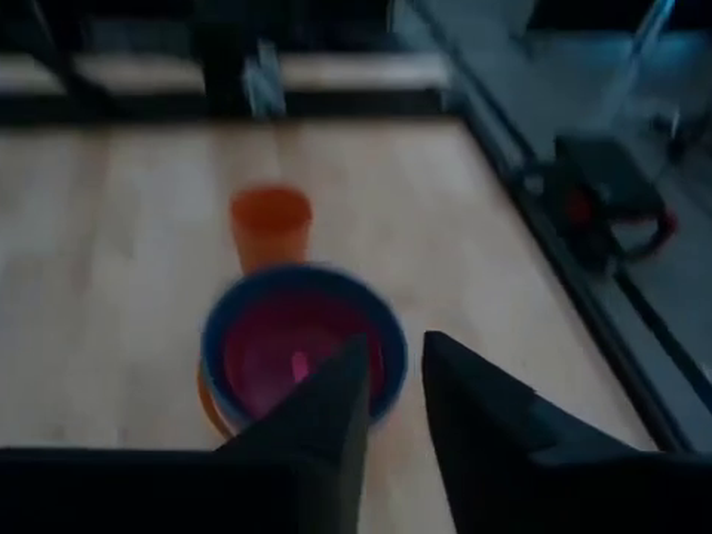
proximity winner the point at (17, 116) vs the point at (472, 60) - the point at (17, 116)
lens-to-point at (709, 344) distance - 161.0 cm
camera depth of the point at (190, 275) - 53.6 cm
d(the point at (472, 60), the point at (8, 184)) - 306.1 cm
